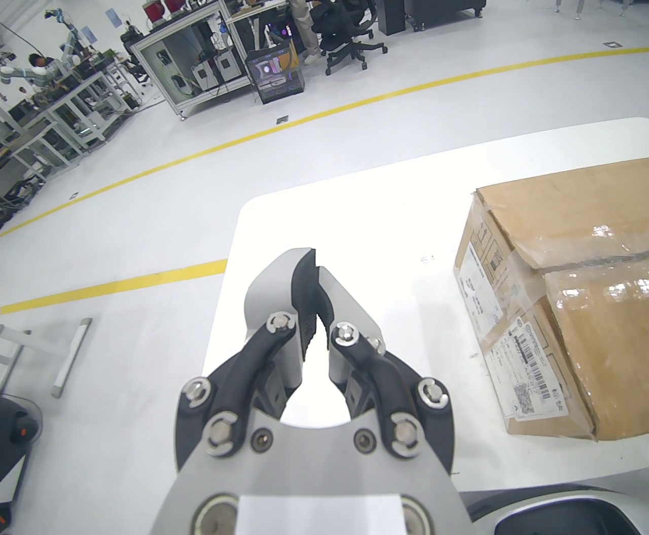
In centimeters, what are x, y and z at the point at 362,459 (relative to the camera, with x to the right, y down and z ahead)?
(1.1, 4.5, 5.6)

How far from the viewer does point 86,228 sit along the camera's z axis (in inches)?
84.93

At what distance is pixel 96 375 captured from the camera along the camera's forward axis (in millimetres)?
1231

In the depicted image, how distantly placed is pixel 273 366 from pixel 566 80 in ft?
8.78

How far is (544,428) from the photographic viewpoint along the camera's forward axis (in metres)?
0.19

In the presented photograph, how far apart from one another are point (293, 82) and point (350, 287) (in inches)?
108.41

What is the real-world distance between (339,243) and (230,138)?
2.34 meters

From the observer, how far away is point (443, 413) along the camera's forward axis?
0.07m

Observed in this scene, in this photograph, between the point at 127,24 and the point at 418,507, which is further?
the point at 127,24

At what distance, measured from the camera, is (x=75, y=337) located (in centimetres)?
138.4

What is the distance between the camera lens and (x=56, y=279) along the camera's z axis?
73.16 inches

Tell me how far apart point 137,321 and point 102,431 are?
0.55 m

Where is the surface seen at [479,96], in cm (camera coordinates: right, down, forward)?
(116.1, -123.4, 162.7)

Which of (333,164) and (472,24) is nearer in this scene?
(333,164)

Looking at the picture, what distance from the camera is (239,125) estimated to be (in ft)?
7.81

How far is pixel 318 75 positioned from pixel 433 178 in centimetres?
279.1

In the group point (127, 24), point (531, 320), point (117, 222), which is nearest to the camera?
point (531, 320)

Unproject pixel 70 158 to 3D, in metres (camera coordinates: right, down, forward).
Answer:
(-3.913, -1.772, 3.546)

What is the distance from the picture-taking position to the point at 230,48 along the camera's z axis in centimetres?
247.5

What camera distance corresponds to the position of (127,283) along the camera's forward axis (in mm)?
1560

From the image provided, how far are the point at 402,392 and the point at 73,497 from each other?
1.69m

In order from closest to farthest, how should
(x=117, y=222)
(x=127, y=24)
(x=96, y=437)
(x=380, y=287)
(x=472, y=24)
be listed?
1. (x=380, y=287)
2. (x=96, y=437)
3. (x=117, y=222)
4. (x=472, y=24)
5. (x=127, y=24)
